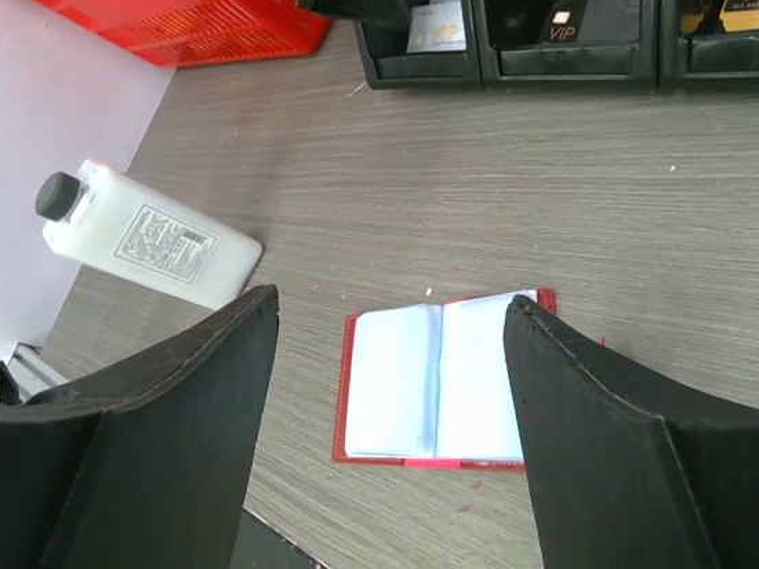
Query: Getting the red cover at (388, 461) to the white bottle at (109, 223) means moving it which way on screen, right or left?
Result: left
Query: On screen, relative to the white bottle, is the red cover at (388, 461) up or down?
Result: down
